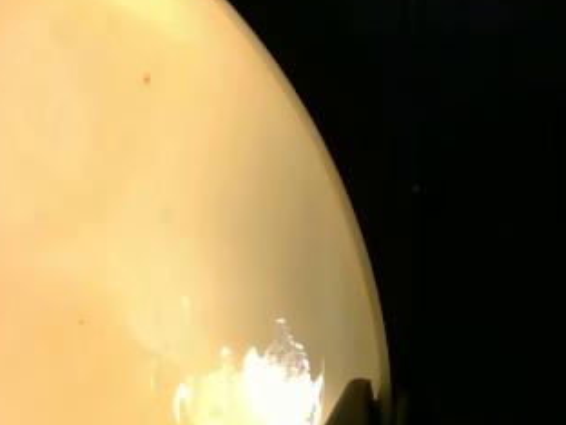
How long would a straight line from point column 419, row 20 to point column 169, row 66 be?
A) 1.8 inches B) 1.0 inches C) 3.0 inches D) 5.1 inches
A)

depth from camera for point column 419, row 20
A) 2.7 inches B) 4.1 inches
B)

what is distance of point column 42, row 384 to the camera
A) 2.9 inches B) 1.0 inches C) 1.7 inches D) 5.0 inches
D)

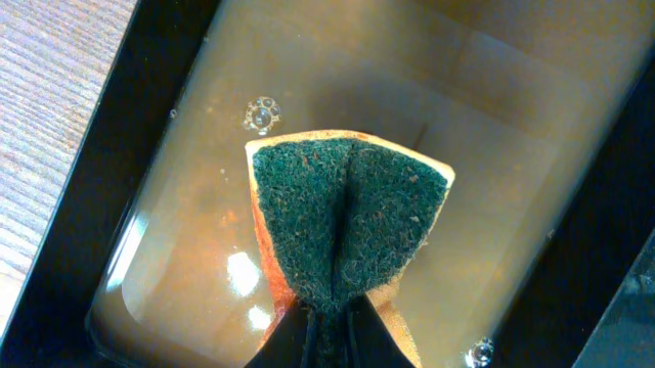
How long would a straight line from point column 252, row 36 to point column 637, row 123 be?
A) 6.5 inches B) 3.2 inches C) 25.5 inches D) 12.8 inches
A)

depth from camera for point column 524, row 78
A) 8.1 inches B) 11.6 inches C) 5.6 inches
C)

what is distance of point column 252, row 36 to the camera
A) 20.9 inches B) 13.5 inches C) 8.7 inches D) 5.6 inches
D)

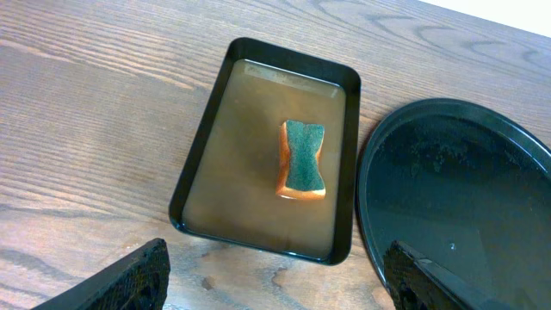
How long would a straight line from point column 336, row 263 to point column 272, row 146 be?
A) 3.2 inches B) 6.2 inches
B)

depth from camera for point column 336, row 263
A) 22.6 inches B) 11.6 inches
B)

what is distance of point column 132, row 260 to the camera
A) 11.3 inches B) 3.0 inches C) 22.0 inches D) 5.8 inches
B)

